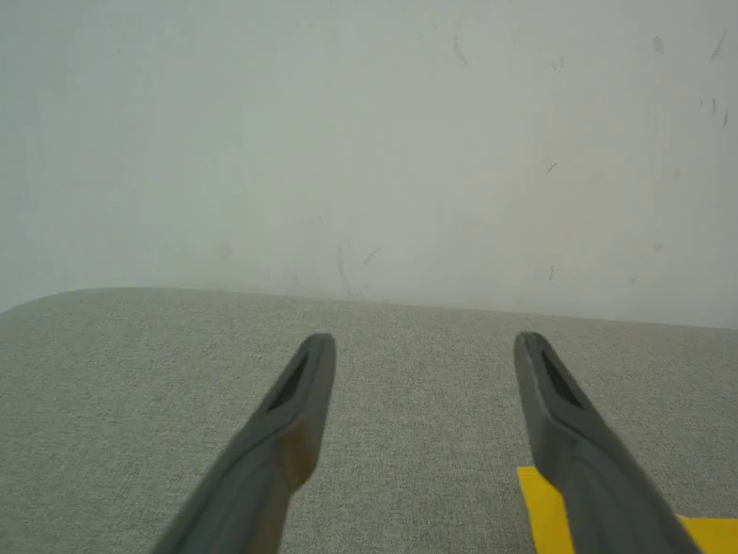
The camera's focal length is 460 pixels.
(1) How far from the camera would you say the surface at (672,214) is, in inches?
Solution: Its depth is about 19.7 in.
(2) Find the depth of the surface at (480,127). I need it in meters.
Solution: I'd estimate 0.490 m.
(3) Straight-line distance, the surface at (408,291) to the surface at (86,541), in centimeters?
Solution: About 42.4 cm, straight-line.
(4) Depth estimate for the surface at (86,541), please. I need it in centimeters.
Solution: Maybe 22.4 cm.
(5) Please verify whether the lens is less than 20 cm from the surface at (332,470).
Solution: No.
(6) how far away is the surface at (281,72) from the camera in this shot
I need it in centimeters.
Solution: The camera is 49.7 cm from the surface at (281,72).
